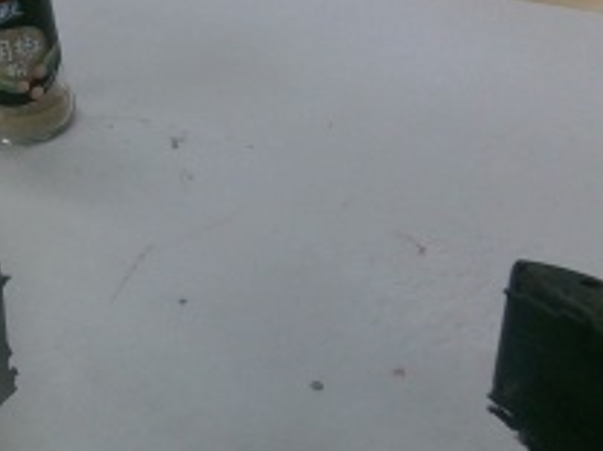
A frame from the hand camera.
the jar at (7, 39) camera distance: 8.5in
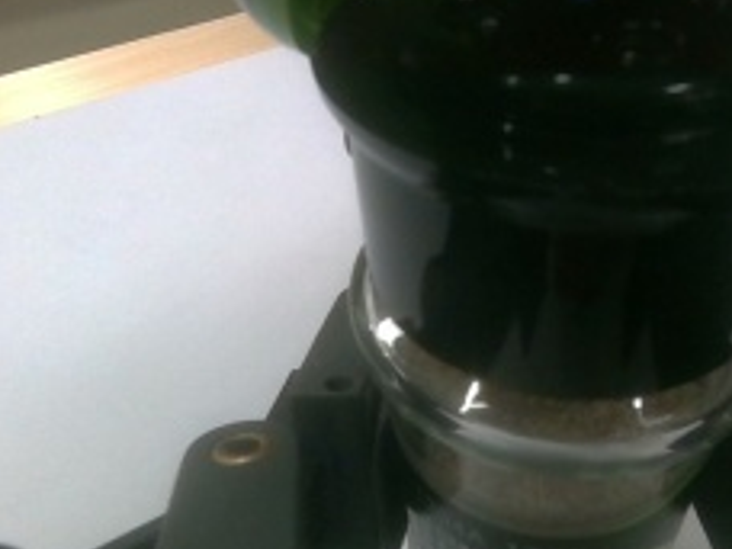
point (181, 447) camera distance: 6.1in
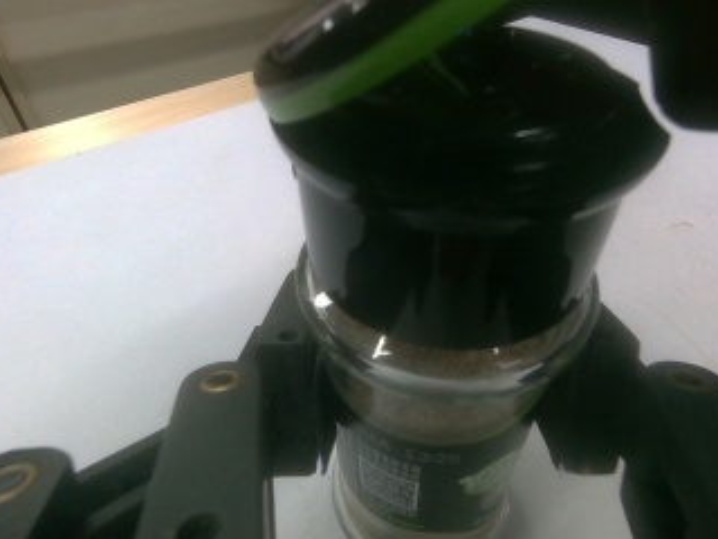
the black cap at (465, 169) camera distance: 1.9in
